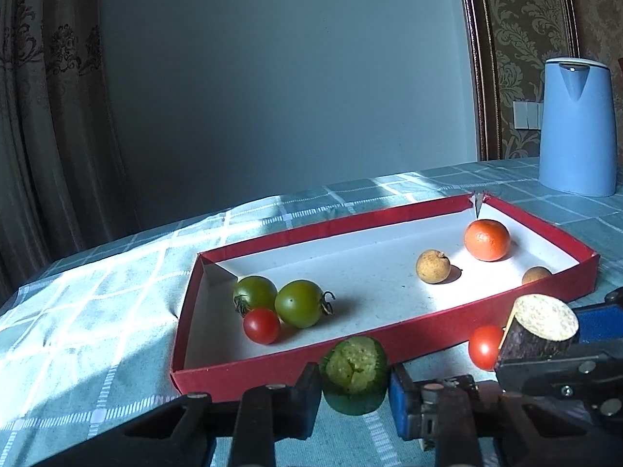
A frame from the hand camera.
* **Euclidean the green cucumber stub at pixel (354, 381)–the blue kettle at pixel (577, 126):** 22 inches
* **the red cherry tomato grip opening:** 1 inch
